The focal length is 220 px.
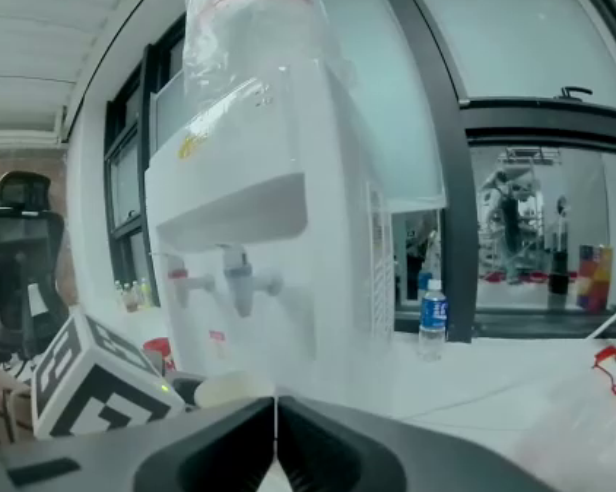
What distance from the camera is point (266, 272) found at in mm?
216

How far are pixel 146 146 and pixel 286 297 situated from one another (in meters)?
1.72

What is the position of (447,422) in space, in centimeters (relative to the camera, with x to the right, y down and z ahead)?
(27.6, 30.8, 30.3)

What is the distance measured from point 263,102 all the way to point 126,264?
7.455ft

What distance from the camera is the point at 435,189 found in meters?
0.67

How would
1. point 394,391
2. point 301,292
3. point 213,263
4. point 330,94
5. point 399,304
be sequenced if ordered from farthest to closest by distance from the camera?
point 399,304, point 394,391, point 213,263, point 301,292, point 330,94

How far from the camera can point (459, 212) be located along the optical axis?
22.62 inches

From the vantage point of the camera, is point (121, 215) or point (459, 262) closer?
point (459, 262)

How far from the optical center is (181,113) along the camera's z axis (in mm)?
1173

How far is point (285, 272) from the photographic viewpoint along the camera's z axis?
20.6 cm

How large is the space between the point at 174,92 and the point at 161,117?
20.0 centimetres

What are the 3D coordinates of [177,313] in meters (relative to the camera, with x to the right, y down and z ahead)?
(-0.189, 0.093, 0.273)

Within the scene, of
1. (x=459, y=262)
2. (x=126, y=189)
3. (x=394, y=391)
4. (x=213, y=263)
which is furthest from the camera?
(x=126, y=189)

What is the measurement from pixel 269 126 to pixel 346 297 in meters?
0.15

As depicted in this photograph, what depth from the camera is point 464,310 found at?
565 millimetres

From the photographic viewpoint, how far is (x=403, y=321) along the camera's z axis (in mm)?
691

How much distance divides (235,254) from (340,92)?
0.17 metres

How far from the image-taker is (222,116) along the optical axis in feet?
0.63

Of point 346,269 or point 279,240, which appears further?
point 279,240

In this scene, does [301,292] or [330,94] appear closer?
[330,94]

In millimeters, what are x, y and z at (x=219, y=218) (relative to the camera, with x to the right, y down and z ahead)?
(-92, -31, 223)

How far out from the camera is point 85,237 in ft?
4.68

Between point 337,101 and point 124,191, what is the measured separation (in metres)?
2.16
